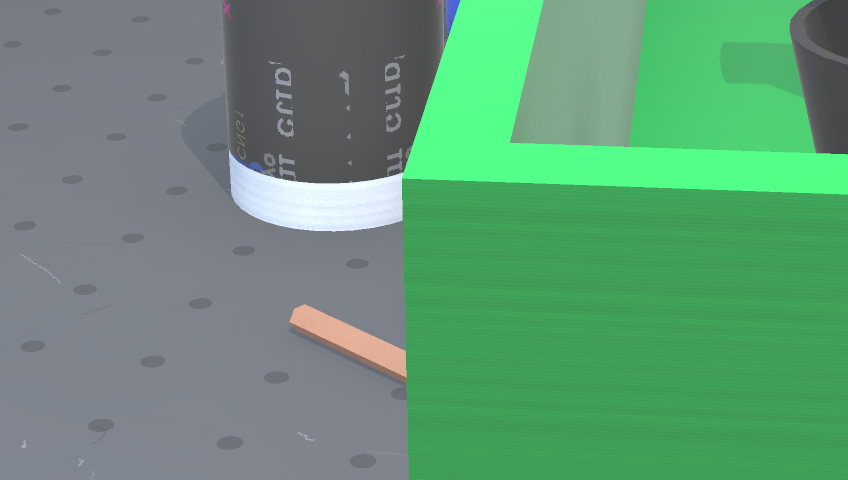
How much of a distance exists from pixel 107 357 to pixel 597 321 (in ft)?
1.082

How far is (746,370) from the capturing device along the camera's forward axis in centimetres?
29.6

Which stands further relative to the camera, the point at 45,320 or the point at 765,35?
the point at 765,35

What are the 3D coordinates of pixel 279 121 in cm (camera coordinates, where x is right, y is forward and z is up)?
(-4.1, 66.3, 3.3)

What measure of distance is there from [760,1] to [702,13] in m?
0.024

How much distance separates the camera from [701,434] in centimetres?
30.1

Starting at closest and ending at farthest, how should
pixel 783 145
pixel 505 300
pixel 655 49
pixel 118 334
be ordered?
pixel 505 300 → pixel 118 334 → pixel 783 145 → pixel 655 49

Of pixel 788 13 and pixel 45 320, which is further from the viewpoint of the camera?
pixel 788 13

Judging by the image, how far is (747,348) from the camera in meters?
0.294

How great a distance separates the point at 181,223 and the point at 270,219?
2.6 centimetres

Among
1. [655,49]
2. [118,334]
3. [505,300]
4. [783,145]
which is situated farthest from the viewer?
[655,49]

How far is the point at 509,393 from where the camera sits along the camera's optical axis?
30.2 centimetres

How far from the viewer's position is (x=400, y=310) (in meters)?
0.629

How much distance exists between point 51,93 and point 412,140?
157 millimetres

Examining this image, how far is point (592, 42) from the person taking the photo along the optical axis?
487 mm

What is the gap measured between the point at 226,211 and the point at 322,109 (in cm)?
5.0

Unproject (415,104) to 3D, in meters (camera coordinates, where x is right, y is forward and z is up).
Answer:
(-0.002, 0.668, 0.038)

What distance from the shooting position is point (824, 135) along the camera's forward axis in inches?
20.26

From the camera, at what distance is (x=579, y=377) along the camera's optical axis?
0.299 m

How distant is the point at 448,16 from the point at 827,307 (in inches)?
20.37

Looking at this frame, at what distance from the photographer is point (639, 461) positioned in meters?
0.303

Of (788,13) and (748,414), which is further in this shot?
(788,13)

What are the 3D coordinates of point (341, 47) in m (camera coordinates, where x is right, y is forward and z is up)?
(-0.023, 0.650, 0.053)
